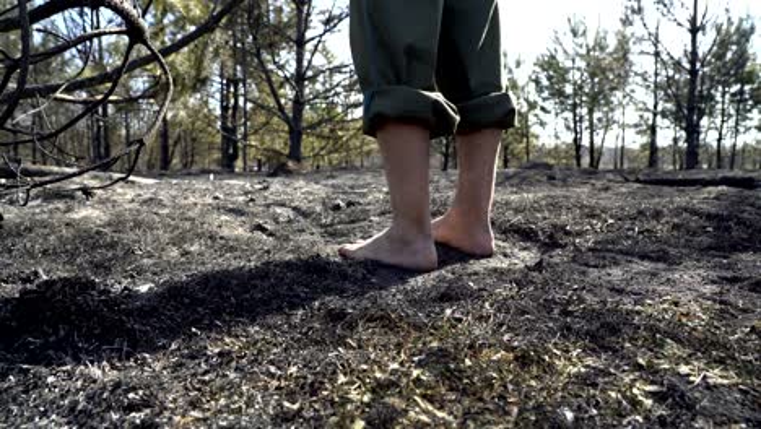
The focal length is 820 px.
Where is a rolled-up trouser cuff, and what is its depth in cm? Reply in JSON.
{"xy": [408, 109], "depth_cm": 161.9}
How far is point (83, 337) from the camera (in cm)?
128.7
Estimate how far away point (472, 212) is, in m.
1.81
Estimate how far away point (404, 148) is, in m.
1.65
